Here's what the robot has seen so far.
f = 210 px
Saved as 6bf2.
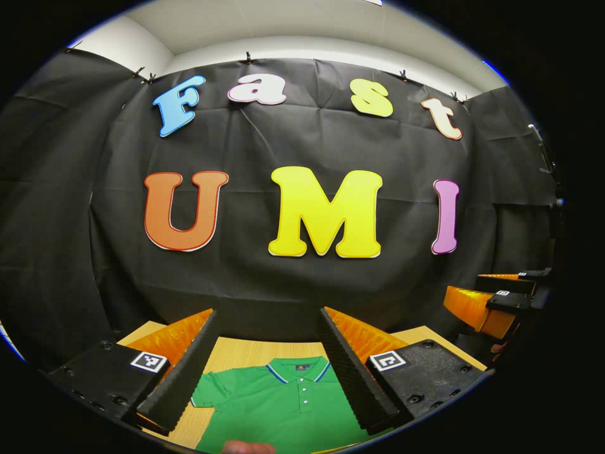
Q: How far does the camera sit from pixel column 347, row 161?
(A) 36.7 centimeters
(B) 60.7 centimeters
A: B
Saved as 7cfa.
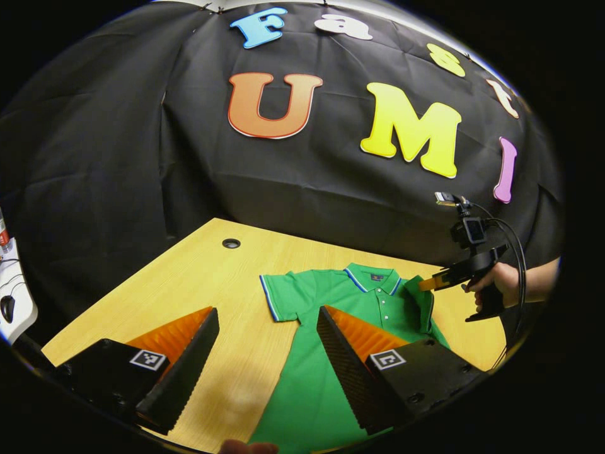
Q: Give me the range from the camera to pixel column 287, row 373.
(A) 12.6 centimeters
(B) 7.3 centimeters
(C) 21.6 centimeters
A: C
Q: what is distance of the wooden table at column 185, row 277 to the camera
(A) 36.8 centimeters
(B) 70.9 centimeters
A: A
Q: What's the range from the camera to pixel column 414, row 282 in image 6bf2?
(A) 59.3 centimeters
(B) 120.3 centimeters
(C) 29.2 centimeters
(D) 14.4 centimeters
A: A
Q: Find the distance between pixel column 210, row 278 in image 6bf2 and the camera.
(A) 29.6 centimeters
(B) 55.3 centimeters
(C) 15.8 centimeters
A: B
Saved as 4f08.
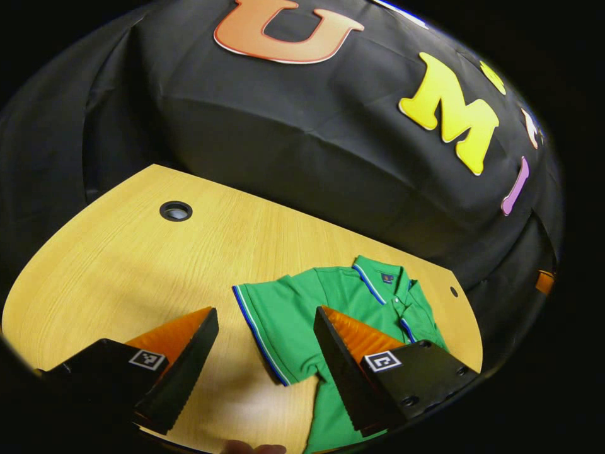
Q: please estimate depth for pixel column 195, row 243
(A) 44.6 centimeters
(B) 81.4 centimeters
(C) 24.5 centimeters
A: C
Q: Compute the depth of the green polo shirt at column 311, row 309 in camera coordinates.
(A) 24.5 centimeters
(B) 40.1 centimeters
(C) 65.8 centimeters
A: A
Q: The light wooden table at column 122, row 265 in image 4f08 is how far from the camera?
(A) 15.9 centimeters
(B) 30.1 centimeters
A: A
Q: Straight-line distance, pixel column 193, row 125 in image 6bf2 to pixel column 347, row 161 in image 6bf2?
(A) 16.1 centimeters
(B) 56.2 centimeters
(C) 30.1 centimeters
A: B
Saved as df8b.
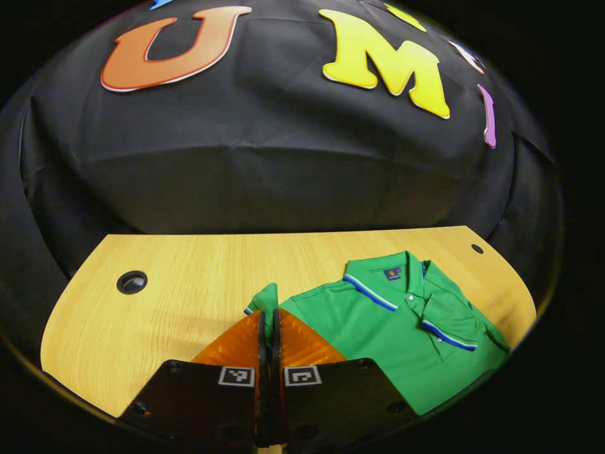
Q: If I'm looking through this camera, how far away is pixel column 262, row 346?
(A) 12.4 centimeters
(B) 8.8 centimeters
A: B
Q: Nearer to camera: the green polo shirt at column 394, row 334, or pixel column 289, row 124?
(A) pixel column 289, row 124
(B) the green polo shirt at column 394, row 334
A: B
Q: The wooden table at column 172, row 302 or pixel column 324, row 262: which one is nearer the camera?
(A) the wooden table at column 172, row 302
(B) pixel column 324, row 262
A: A
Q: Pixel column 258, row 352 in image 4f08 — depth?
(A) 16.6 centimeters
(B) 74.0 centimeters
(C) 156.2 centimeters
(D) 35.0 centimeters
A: A
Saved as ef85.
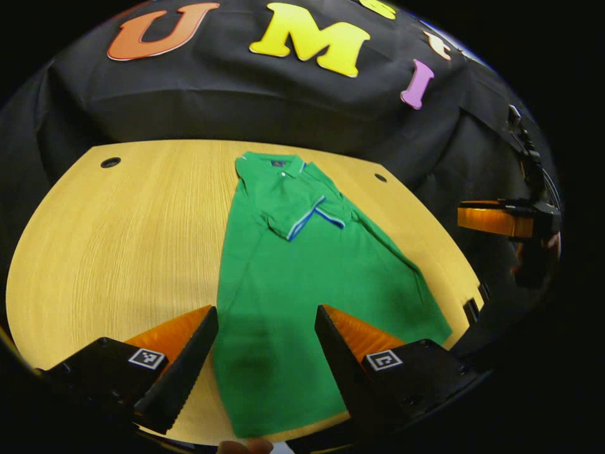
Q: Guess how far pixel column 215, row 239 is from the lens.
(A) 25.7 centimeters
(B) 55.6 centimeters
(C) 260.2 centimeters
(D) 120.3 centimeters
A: A
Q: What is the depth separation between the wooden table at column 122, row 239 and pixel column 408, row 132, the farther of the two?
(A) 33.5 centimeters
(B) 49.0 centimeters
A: B
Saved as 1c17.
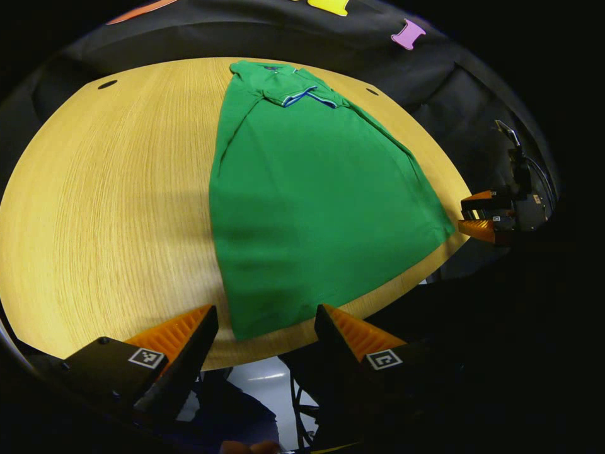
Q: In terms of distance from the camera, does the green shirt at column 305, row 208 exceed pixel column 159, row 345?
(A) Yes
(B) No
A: A
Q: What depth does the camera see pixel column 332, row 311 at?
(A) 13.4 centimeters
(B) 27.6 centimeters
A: A
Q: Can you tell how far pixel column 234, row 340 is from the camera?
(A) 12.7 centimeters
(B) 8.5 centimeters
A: A
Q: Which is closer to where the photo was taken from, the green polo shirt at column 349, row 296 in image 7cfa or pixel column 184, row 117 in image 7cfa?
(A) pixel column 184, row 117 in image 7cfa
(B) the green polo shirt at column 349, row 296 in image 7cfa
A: B
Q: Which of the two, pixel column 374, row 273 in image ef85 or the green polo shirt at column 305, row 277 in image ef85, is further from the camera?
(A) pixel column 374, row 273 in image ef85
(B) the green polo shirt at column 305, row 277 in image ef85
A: A
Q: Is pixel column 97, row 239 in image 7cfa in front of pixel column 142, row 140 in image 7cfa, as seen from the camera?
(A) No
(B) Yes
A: B
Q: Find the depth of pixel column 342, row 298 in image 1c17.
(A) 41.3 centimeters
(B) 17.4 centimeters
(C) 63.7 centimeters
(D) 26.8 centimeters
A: B
